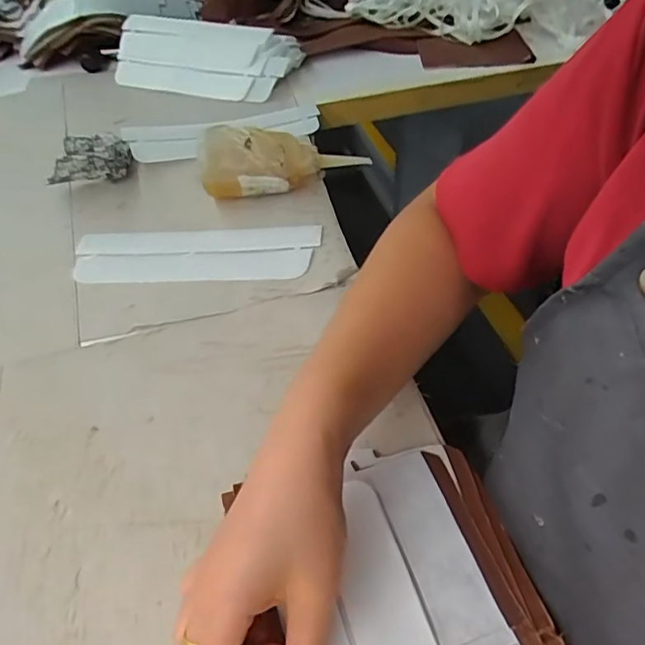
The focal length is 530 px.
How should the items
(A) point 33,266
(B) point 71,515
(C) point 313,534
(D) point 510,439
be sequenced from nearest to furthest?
(C) point 313,534 < (D) point 510,439 < (B) point 71,515 < (A) point 33,266

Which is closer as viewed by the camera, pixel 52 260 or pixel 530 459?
pixel 530 459

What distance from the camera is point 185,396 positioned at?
381mm

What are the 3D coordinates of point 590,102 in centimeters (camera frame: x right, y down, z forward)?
(11.7, -9.6, 23.1)

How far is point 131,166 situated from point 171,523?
1.368 ft

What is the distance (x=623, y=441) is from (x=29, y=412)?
1.217 feet

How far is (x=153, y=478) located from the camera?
0.34 meters

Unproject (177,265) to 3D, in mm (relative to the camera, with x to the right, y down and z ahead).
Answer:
(-132, -52, 482)

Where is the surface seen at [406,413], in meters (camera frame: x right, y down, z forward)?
(0.056, 0.061, 0.353)

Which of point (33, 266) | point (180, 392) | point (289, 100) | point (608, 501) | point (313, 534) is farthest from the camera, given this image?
point (289, 100)

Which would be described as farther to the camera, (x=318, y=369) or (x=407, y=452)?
(x=407, y=452)

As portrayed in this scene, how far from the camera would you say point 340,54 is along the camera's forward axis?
2.387 feet

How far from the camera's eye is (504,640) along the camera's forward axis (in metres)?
0.25

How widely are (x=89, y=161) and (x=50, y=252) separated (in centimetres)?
12.0

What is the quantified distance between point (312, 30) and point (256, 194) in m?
0.38

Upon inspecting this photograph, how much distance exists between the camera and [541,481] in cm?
23.8

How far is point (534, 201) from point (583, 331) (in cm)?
8.6

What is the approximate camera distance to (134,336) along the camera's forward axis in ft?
1.39

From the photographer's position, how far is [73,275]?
1.577 feet

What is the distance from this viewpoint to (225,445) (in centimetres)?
34.9

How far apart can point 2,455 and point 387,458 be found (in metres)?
0.26

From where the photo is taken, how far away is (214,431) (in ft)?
1.17

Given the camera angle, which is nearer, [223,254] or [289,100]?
[223,254]
